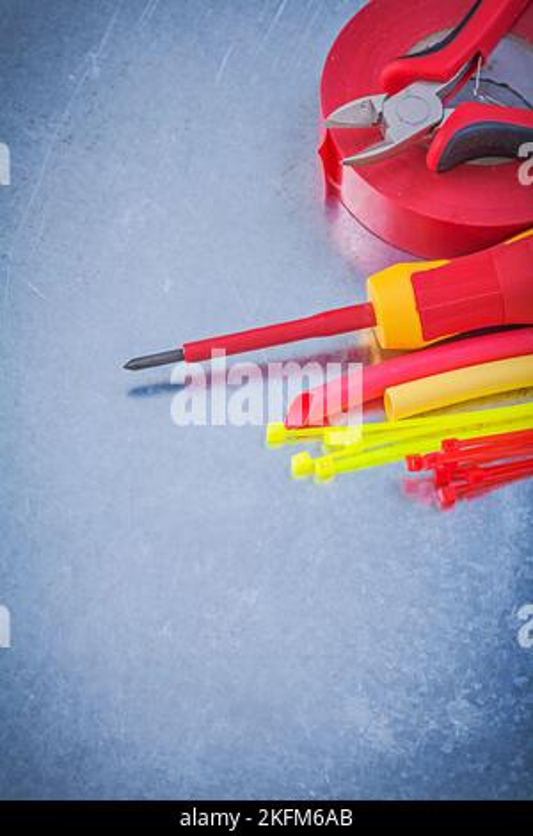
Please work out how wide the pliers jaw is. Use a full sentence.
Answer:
In reality, the pliers jaw is 2 centimetres wide.
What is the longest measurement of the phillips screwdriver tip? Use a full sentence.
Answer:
The overall length of the phillips screwdriver tip works out to 2 centimetres.
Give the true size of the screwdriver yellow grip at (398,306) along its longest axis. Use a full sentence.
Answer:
The maximum extent of the screwdriver yellow grip at (398,306) is roughly 3 centimetres.
